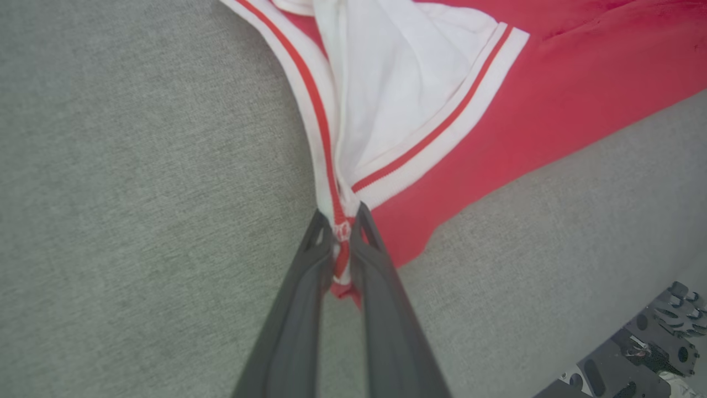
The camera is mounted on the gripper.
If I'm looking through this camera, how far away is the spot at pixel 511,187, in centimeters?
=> Approx. 16.4 cm
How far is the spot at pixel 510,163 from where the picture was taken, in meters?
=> Approx. 0.162 m
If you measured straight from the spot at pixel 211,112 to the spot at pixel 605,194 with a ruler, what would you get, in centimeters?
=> Approx. 25.5 cm
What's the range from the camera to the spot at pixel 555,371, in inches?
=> Approx. 6.5 in
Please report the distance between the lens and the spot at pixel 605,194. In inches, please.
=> Approx. 7.0 in
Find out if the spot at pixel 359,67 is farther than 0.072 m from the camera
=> Yes
